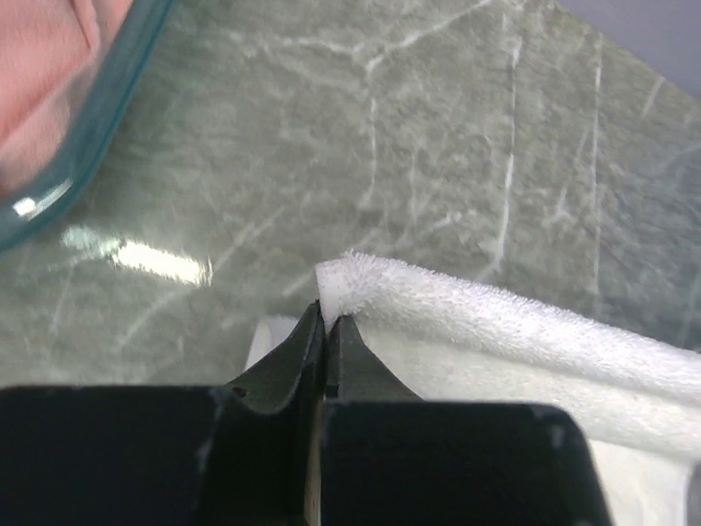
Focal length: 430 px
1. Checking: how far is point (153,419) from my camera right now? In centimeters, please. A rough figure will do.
3 centimeters
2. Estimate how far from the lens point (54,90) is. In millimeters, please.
189 millimeters
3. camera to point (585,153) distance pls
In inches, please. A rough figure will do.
16 inches
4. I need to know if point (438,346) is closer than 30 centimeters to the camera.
yes
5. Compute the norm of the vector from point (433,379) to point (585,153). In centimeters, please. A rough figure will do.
34 centimeters
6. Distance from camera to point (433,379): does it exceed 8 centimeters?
yes
